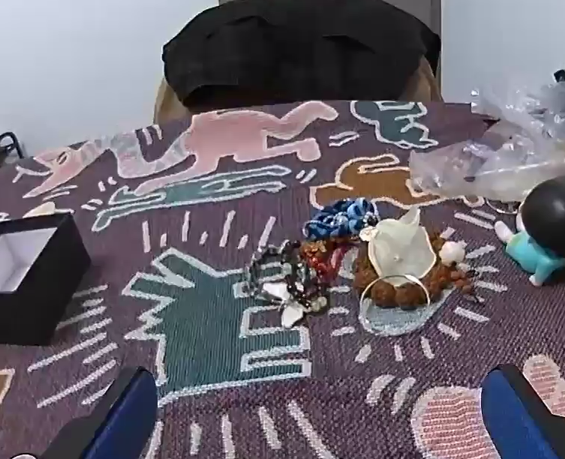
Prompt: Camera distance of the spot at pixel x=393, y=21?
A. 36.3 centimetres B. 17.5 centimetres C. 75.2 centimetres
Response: C. 75.2 centimetres

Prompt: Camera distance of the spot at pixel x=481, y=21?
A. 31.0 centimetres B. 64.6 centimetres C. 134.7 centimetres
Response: C. 134.7 centimetres

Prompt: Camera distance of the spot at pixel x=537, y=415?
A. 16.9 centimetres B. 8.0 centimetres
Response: B. 8.0 centimetres

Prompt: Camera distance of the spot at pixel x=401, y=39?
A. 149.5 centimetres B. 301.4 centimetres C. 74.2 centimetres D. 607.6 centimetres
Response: C. 74.2 centimetres

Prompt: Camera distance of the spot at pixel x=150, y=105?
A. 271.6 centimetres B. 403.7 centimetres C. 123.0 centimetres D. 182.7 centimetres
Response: D. 182.7 centimetres

